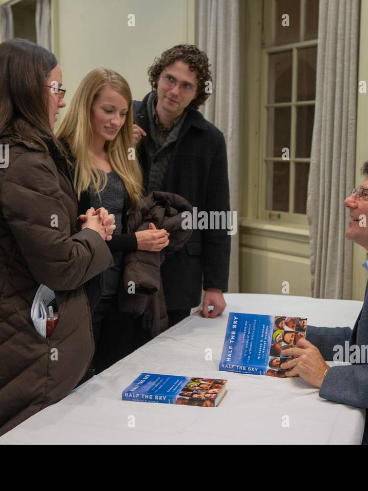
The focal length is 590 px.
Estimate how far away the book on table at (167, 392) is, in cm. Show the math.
Opposite edges: (126, 386), (225, 394)
True size ≈ 26.5 cm
Size in pixels = √((225 − 126)² + (394 − 386)²) = 99 px
Depth = focal length × true size / size in pixels = 590 × 26.5 / 99 = 157.9 cm
